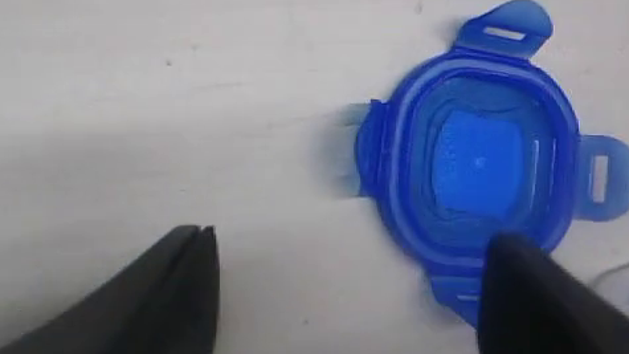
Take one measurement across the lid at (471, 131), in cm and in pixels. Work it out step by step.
True span ≈ 8.6 cm
Opposite edges: (420, 63), (557, 246)
Apparent span = √((557 − 420)² + (246 − 63)²) = 229 px
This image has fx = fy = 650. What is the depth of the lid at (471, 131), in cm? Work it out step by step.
Depth = focal length × true span ÷ apparent span = 650 × 8.6 ÷ 229 = 24.4 cm
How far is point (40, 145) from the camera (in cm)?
19.6
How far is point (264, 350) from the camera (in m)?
0.21
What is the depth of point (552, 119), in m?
0.25
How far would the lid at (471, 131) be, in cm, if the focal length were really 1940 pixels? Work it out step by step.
Depth = focal length × true span ÷ apparent span = 1940 × 8.6 ÷ 229 = 72.9 cm
